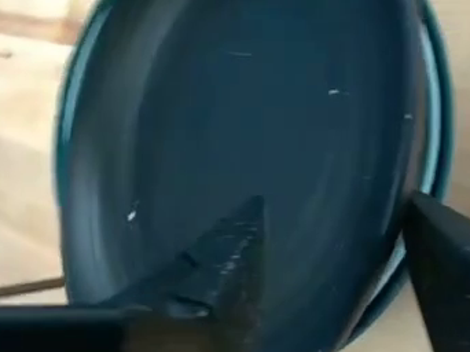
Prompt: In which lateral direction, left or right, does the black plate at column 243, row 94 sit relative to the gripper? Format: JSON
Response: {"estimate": "left"}

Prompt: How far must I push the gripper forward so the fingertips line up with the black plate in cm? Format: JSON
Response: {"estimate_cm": 8.1}

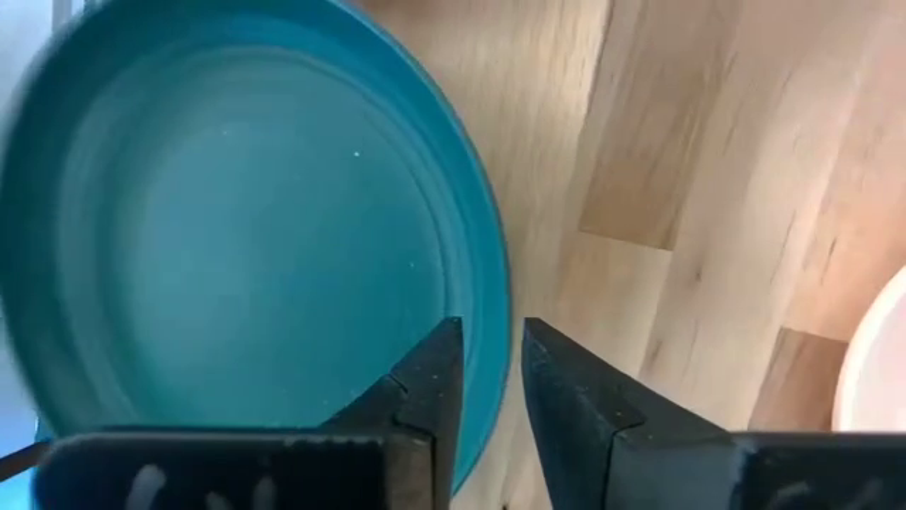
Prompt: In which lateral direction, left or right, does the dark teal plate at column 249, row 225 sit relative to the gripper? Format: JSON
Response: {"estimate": "left"}

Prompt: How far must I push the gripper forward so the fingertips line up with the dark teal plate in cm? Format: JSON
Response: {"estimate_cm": 7.8}

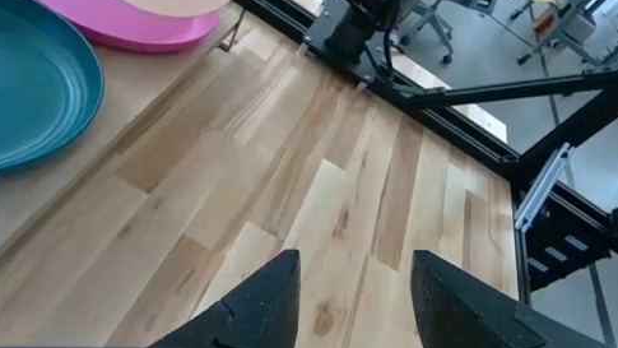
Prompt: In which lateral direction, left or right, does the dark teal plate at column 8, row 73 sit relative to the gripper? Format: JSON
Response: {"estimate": "left"}

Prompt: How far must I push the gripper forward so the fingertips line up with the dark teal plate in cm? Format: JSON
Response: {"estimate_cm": 22.3}

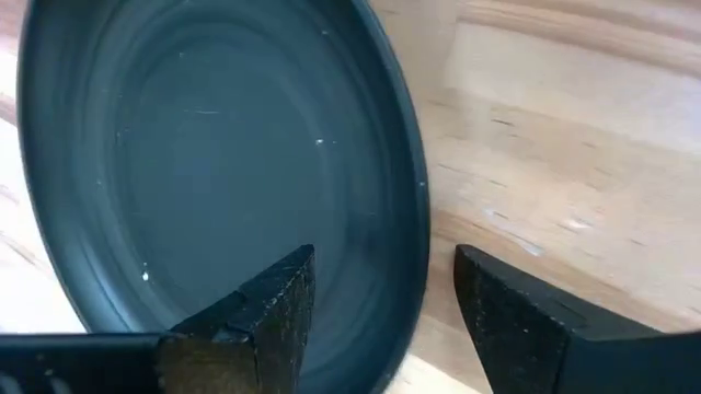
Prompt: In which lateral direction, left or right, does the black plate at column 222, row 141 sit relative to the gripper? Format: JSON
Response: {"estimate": "left"}

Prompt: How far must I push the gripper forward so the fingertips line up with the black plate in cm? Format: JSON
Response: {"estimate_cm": 4.6}

